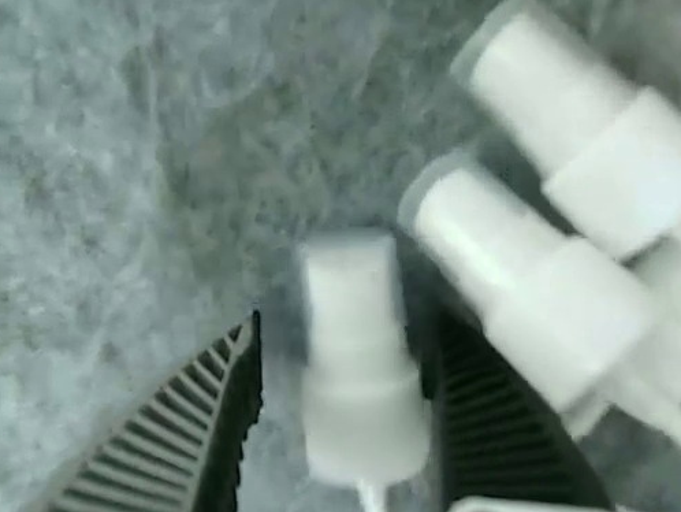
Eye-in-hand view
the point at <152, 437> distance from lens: 9.6 cm
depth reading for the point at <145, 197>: 12.6 cm
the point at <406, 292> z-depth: 12.9 cm
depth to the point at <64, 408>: 13.8 cm
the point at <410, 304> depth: 13.0 cm
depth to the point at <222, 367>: 11.1 cm
